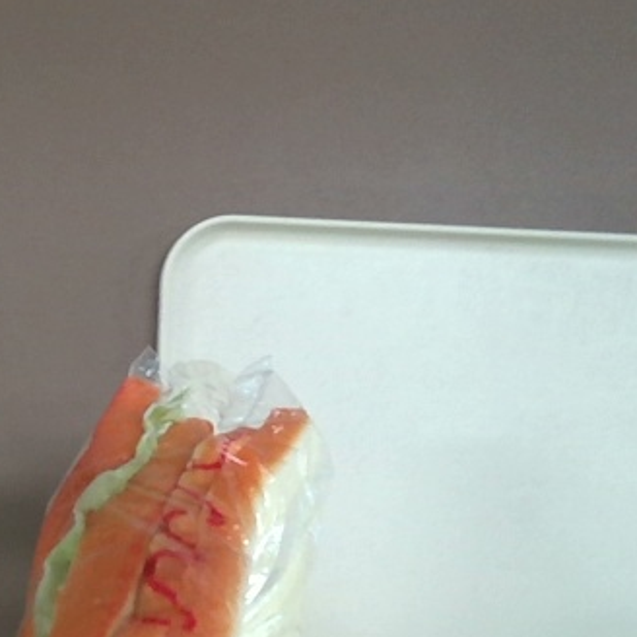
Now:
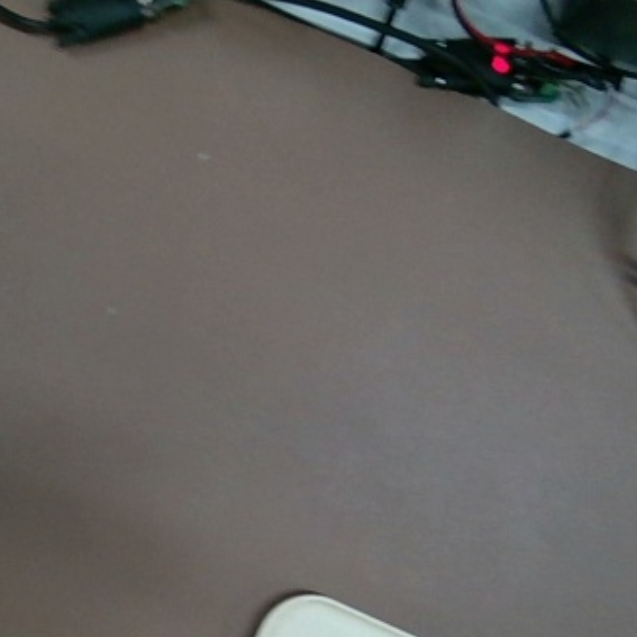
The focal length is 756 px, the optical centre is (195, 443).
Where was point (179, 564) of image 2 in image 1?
[40, 251]
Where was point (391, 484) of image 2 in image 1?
[256, 47]
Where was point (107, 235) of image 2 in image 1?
out of view
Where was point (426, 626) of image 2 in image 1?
[368, 207]
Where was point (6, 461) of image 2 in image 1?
out of view
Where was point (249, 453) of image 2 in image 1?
[69, 81]
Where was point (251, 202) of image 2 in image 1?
out of view
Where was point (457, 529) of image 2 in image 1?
[360, 70]
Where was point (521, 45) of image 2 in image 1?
out of view
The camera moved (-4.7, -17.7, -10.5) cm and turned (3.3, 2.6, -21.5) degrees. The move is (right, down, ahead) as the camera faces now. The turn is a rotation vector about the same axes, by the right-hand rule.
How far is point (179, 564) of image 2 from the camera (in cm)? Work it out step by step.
Match in image 1: (40, 251)
Lens distortion: small
Corrected for the turn = (40, 251) rotated by (-3.3, -2.6, 21.5) degrees = (80, 245)
Parallax in y = 245 - 564 = -319 px
Pixels from centre = 245 - 443 = -198 px
Depth = (focal length * move down - pixels from centre * move ahead) / parallax = (756 * (-17.7) - (-198) * (-10.5)) / (-319) = (-13381.2 - 2079) / (-319) = -15460.2 / (-319) = 48.5 cm
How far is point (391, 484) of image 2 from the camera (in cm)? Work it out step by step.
Match in image 1: (256, 47)
Lens distortion: small
Corrected for the turn = (256, 47) rotated by (-3.3, -2.6, 21.5) degrees = (349, 144)
Parallax in y = 144 - 484 = -340 px
Pixels from centre = 144 - 443 = -299 px
Depth = (focal length * move down - pixels from centre * move ahead) / parallax = (756 * (-17.7) - (-299) * (-10.5)) / (-340) = (-13381.2 - 3139.5) / (-340) = -16520.7 / (-340) = 48.6 cm
